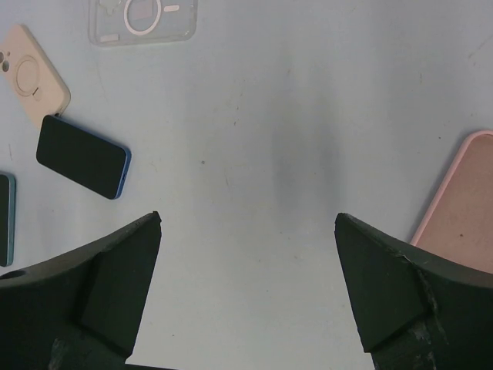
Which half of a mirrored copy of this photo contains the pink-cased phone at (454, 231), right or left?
left
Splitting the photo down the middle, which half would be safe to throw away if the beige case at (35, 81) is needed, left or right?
right
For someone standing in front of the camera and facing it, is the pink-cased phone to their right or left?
left
